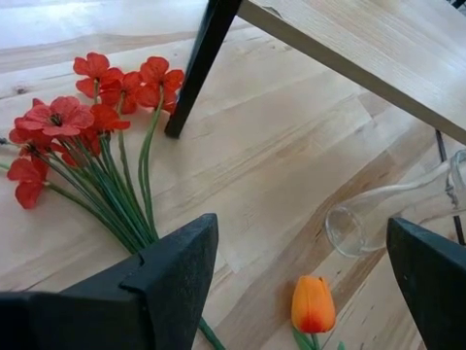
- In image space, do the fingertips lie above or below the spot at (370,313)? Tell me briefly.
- The fingertips appear above the spot at (370,313) in the camera image.
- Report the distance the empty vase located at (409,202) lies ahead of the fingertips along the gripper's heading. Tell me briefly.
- About 184 mm along the axis.
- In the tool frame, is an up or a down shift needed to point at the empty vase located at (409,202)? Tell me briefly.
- The gripper should go down.
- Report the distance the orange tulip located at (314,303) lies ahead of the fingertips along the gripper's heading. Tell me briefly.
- About 104 mm along the axis.
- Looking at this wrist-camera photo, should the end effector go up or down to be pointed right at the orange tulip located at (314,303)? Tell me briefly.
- Shift down.
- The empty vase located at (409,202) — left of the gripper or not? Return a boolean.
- false
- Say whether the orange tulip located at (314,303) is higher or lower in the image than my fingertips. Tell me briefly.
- In the image, the orange tulip located at (314,303) appears lower than the fingertips.
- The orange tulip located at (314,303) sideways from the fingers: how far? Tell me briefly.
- Best guess: 17 mm to the right.
